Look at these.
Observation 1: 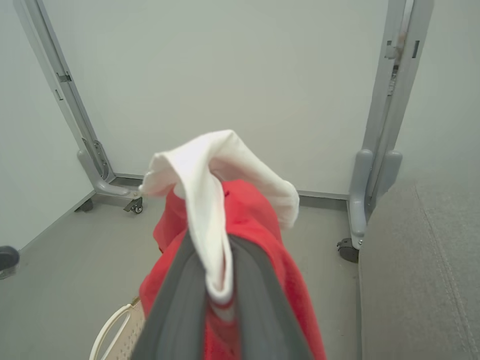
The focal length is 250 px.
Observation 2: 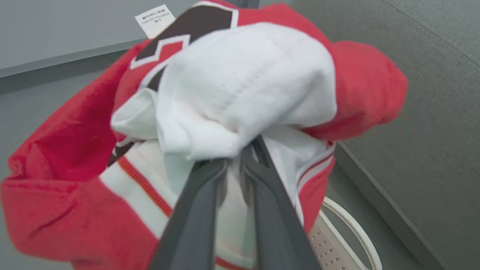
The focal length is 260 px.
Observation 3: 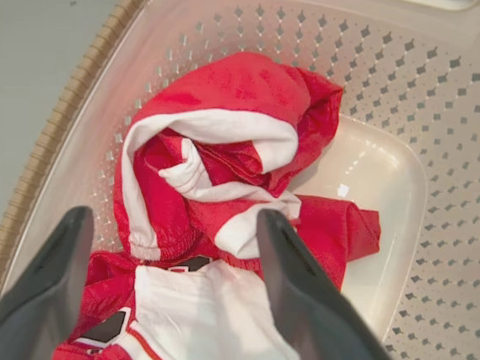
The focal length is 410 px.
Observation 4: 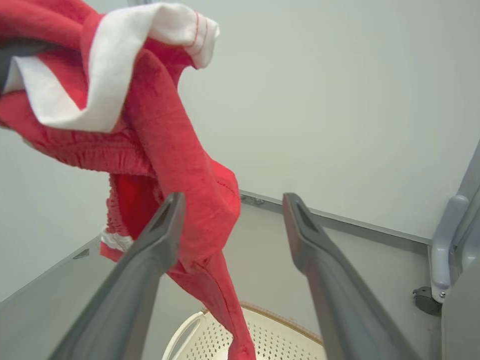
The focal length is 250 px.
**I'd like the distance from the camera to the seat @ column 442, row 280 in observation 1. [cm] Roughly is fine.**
About 28 centimeters from the camera.

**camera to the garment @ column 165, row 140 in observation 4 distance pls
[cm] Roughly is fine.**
The depth is 13 centimeters.

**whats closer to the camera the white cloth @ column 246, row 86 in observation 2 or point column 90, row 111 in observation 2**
The white cloth @ column 246, row 86 in observation 2 is the nearer one.

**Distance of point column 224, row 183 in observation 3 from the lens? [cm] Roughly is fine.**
Maybe 23 centimeters.

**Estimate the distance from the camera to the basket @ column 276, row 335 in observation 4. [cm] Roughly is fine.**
48 centimeters from the camera.

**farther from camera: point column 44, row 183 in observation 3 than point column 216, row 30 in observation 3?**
No

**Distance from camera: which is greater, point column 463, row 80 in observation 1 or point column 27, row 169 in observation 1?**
Point column 27, row 169 in observation 1 is more distant.

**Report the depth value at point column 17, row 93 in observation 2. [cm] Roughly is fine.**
54 centimeters, roughly.

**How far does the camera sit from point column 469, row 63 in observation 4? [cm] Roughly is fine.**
About 52 centimeters from the camera.

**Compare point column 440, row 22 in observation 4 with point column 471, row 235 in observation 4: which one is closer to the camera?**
Point column 440, row 22 in observation 4 is in front.

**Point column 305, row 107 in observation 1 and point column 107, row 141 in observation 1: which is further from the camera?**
That's point column 107, row 141 in observation 1.

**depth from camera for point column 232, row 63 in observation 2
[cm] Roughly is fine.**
I'd say 8 centimeters.

